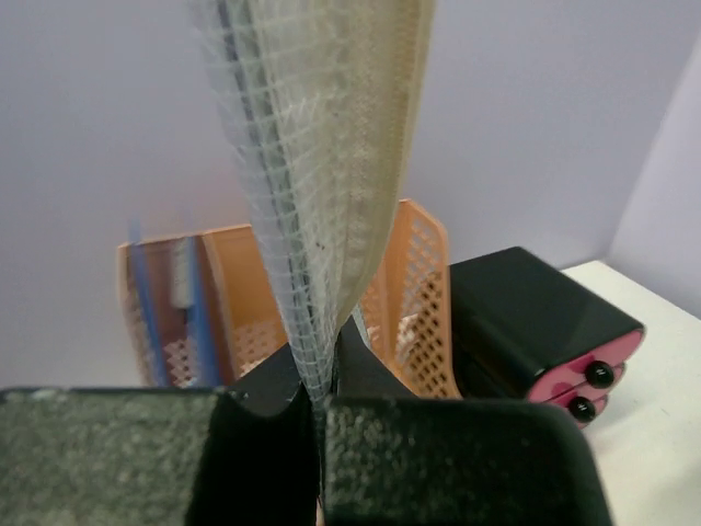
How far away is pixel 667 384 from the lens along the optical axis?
652 millimetres

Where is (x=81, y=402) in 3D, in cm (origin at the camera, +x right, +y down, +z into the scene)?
(-2.1, 1.1, 3.4)

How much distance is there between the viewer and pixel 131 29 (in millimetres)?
394

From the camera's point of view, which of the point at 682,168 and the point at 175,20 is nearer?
the point at 175,20

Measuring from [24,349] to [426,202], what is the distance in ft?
1.836

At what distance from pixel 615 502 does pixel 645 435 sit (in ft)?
0.428

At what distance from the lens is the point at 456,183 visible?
66.0 cm

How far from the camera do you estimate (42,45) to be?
0.374 metres

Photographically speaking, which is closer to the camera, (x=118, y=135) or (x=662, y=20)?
(x=118, y=135)

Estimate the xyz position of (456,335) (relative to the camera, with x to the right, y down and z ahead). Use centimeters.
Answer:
(12.9, 8.4, 51.6)

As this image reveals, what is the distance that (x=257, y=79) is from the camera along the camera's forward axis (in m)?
0.067

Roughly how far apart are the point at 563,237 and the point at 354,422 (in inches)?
36.53

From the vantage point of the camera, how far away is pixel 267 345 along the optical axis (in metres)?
0.563

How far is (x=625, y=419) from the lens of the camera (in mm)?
602

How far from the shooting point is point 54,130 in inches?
16.05

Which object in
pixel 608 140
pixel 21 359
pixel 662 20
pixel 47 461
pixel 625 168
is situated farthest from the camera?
pixel 625 168

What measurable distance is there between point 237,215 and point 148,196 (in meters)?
0.103
